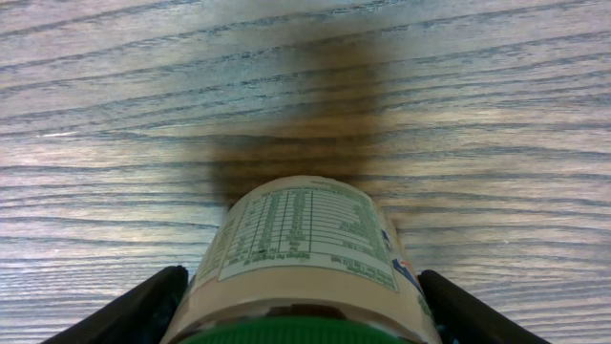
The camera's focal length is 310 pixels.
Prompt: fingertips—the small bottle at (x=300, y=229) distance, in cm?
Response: About 2.7 centimetres.

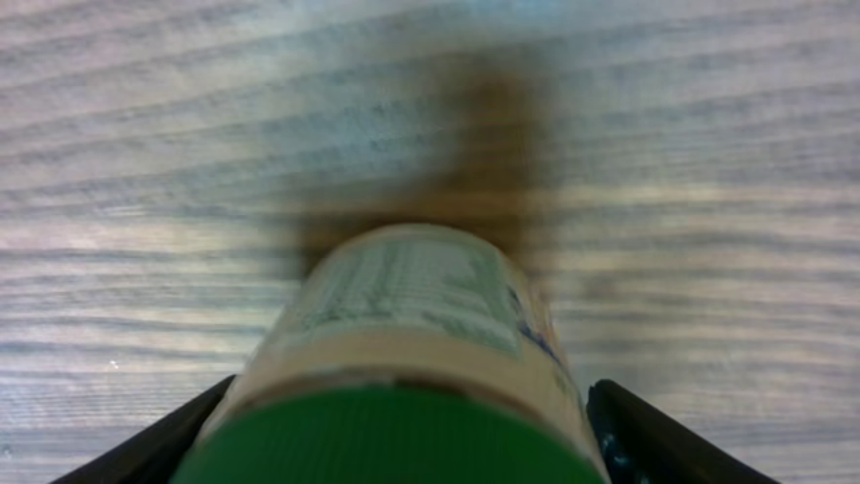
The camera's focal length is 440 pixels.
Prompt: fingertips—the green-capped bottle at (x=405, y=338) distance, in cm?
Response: About 3.3 centimetres.

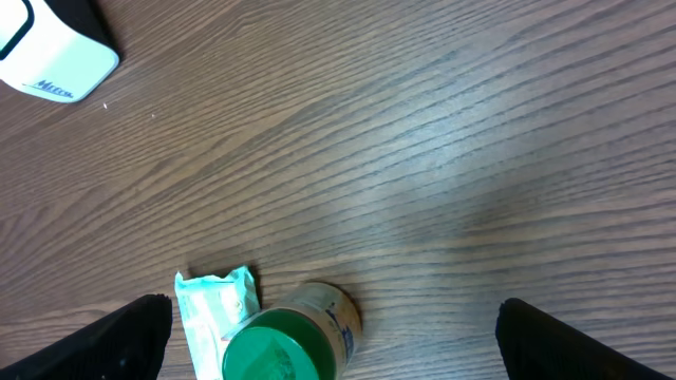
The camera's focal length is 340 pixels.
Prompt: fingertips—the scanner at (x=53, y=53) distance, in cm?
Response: About 34.3 centimetres.

